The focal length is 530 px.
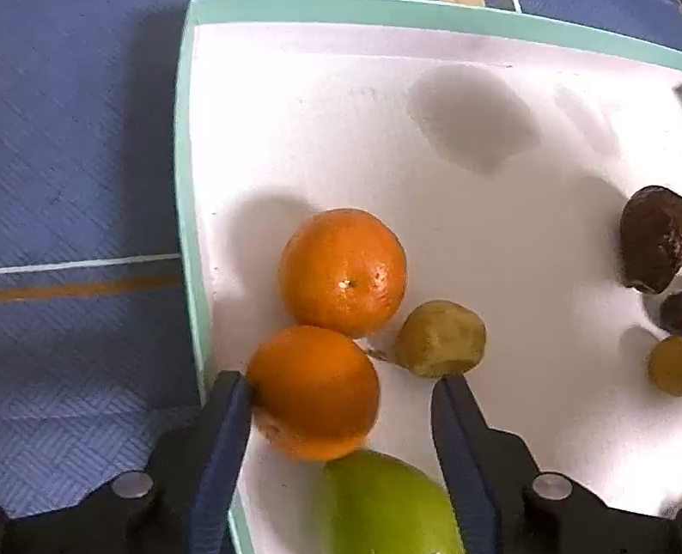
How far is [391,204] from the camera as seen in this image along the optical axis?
179 millimetres

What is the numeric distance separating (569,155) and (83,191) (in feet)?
0.637

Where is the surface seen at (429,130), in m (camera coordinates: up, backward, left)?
(0.055, -0.192, -0.033)

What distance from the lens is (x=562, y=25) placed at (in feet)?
0.646

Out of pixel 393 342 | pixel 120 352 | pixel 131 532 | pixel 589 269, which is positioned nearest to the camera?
pixel 131 532

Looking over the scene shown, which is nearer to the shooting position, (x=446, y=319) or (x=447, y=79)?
(x=446, y=319)

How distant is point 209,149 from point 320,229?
53 millimetres

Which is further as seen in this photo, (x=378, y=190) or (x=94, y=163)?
(x=378, y=190)

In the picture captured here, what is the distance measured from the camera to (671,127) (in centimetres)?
24.8

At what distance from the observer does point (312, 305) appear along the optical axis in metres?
0.139

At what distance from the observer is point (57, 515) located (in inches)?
2.76

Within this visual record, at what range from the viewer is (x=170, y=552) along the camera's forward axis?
0.067 m

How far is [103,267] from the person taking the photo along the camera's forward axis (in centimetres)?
14.8

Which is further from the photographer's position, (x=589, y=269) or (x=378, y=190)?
(x=589, y=269)

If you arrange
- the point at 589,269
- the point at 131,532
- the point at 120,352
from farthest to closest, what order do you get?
the point at 589,269, the point at 120,352, the point at 131,532

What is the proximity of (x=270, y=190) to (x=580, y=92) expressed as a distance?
16.3 cm

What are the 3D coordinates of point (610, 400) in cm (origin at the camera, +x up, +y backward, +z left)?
(-5.1, -18.8, -10.7)

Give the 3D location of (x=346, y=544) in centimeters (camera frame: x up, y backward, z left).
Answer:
(-6.9, -12.4, -0.2)

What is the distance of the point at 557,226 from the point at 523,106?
0.181 ft

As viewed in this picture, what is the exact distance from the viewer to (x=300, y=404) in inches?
4.79

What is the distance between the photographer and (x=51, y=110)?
0.153 metres

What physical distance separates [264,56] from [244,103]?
0.022 meters

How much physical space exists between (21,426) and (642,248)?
23.0 centimetres
